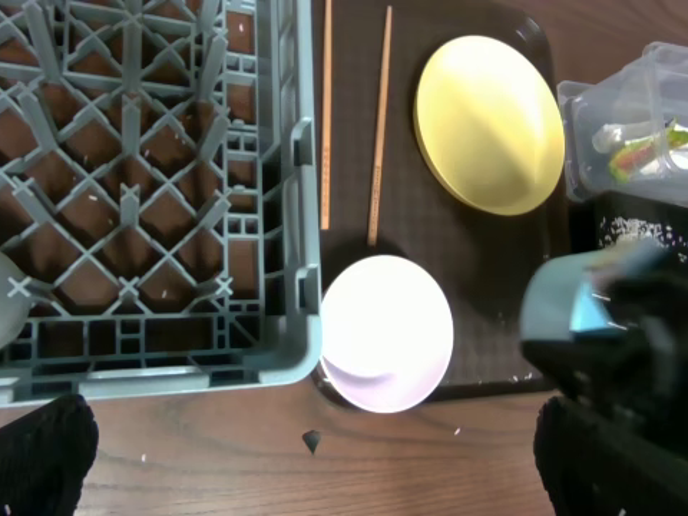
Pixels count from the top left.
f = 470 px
Looking at this photo, what's the depth of the point at (x=139, y=486)? Answer in cm. Round it. Don't use digits.
thirty-two centimetres
How far from the camera would you say the point at (x=83, y=48) is? Answer in cm. Round it. Don't use digits.
thirty-two centimetres
depth from camera for the point at (x=300, y=43)
Answer in cm. Round it. Don't use digits.
thirty-one centimetres
